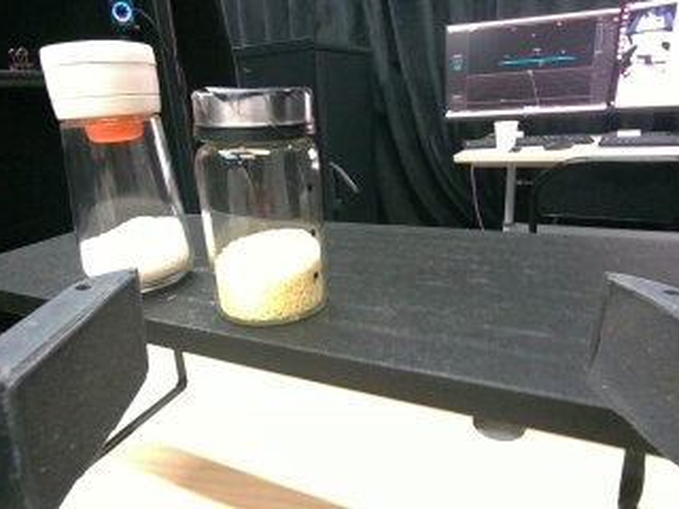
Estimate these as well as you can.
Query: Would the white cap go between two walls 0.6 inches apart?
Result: No.
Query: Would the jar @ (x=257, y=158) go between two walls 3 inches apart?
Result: Yes.
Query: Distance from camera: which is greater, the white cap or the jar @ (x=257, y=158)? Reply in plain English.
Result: Between the jar @ (x=257, y=158) and the white cap, the one that lies farther from the camera is the white cap.
